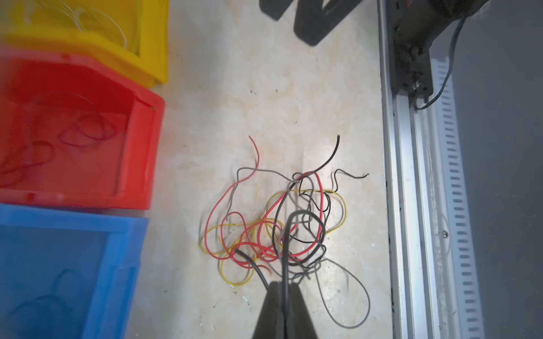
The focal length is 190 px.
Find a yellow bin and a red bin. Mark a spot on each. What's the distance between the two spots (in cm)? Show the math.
Yellow bin: at (116, 31), depth ~ 24.1 cm
Red bin: at (82, 119), depth ~ 21.6 cm
Difference in the image plane ~ 11.3 cm
Depth difference = 24.1 - 21.6 = 2.5 cm
Total distance = sqrt(difference in the image plane**2 + depth difference**2) = sqrt(11.3**2 + 2.5**2) = 11.6 cm
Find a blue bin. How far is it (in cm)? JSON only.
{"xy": [70, 254], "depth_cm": 19.4}
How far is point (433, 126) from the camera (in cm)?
30.4
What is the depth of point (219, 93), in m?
0.255
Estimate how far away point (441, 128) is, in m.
0.307
